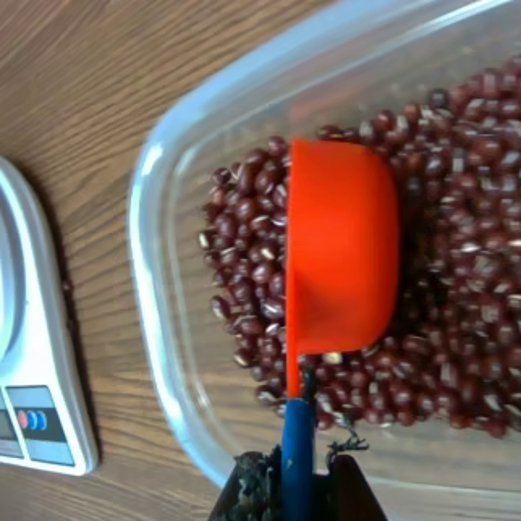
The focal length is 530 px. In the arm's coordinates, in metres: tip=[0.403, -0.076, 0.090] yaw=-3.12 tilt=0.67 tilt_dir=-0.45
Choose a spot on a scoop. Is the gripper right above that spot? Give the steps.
Scoop: at (343, 211)
Going straight down, the gripper lands at: (451, 385)
Offset right in the picture ≈ -0.018 m
Offset up in the picture ≈ 0.048 m
Picture right, in the arm's axes = (cos(yaw), sin(yaw)) = (cos(-3.12), sin(-3.12)) = (-1.000, -0.022)
Picture up, in the arm's axes = (-sin(yaw), cos(yaw)) = (0.022, -1.000)
Move = offset right · picture right + offset up · picture up = -0.018 · (-1.000, -0.022) + 0.048 · (0.022, -1.000) = (0.019, -0.048) m
Goal = tip + move = (0.403, -0.076) + (0.019, -0.048) = (0.422, -0.124) m
Distance to move = √(0.019² + (-0.048)²) = 0.052 m
Lined up (within 0.02 m)? 0.052 ≥ 0.02, so no
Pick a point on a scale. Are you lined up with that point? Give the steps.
Scale: at (20, 379)
Going straight down, the gripper lands at: (451, 385)
Offset right in the picture ≈ -0.301 m
Offset up in the picture ≈ -0.062 m
Picture right, in the arm's axes = (cos(yaw), sin(yaw)) = (cos(-3.12), sin(-3.12)) = (-1.000, -0.022)
Picture up, in the arm's axes = (-sin(yaw), cos(yaw)) = (0.022, -1.000)
Move = offset right · picture right + offset up · picture up = -0.301 · (-1.000, -0.022) + (-0.062) · (0.022, -1.000) = (0.300, 0.069) m
Goal = tip + move = (0.403, -0.076) + (0.300, 0.069) = (0.703, -0.007) m
Distance to move = √(0.300² + 0.069²) = 0.308 m
Lined up (within 0.02 m)? 0.308 ≥ 0.02, so no
